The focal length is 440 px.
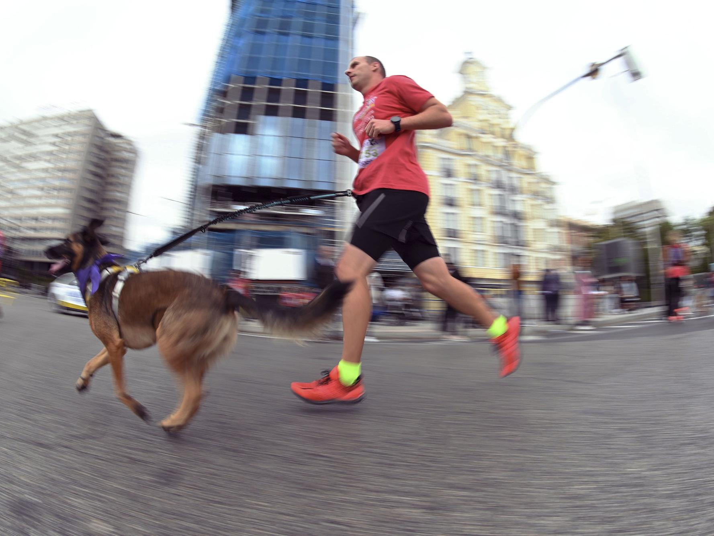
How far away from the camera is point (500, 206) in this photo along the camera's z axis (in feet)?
50.6

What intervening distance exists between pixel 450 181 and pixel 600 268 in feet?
30.4

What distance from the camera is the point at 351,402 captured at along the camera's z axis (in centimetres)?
246

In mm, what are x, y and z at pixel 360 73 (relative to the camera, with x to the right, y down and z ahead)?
(23, -1252, 2829)

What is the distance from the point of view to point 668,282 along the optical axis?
1063 cm

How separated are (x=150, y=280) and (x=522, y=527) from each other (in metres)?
1.86

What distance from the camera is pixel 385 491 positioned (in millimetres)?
1346

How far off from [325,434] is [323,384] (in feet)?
1.73

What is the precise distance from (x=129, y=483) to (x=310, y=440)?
707 mm

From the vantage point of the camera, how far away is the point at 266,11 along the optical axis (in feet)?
130

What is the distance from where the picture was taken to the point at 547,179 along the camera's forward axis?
15550 millimetres

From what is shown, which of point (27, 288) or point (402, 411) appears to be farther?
point (27, 288)

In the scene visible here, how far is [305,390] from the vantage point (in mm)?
2387

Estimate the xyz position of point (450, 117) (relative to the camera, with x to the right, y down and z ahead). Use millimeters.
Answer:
(543, -879, 2565)

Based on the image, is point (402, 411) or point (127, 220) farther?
point (127, 220)

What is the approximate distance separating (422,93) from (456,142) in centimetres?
2079

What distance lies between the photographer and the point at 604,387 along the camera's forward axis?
2.97 metres

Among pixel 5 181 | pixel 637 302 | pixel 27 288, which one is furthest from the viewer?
pixel 637 302

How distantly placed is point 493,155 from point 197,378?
16.9m

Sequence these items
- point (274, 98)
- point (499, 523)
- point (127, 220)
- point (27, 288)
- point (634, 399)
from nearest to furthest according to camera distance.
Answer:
point (499, 523) → point (634, 399) → point (127, 220) → point (27, 288) → point (274, 98)

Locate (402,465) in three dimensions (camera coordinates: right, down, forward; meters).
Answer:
(0.16, 0.70, 1.56)

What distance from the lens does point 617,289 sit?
677 inches

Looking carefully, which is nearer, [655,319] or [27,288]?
[27,288]
